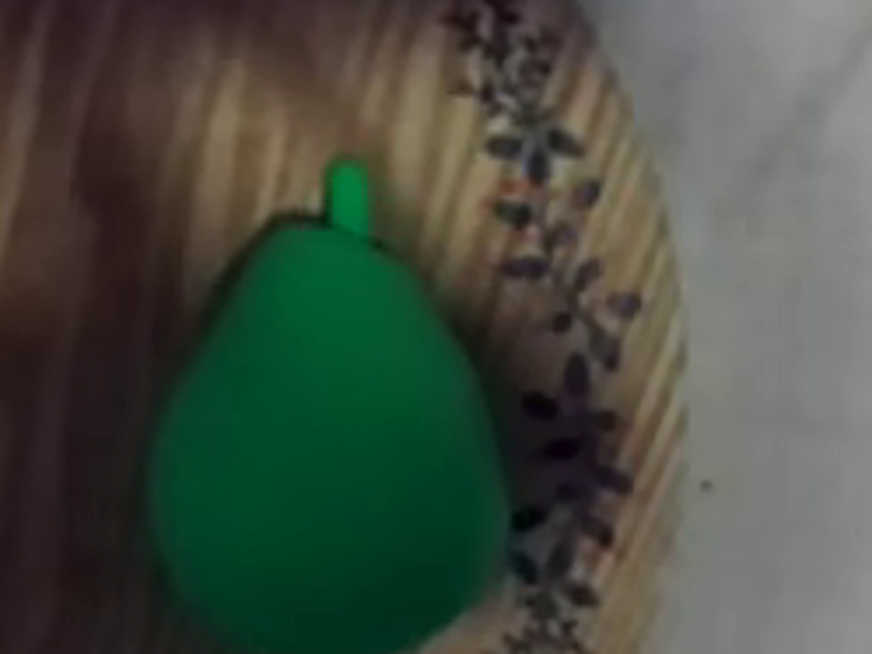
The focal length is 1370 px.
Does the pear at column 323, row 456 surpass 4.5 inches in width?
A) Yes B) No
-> B
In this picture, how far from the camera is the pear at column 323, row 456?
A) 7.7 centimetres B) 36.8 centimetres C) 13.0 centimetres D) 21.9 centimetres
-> D
